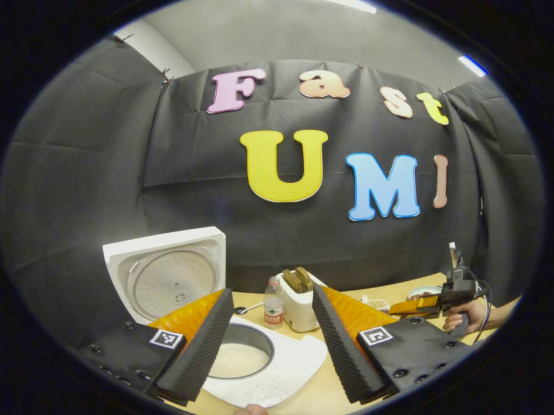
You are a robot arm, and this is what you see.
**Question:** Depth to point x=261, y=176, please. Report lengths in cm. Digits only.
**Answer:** 73.9

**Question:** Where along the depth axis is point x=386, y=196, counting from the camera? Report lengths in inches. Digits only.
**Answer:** 28.6

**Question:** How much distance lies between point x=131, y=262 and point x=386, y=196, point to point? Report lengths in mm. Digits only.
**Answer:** 900

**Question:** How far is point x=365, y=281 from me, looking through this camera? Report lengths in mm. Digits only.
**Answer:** 757

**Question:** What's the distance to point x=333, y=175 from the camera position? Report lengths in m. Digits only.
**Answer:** 0.735

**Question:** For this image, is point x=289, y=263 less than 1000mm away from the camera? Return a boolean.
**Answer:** true

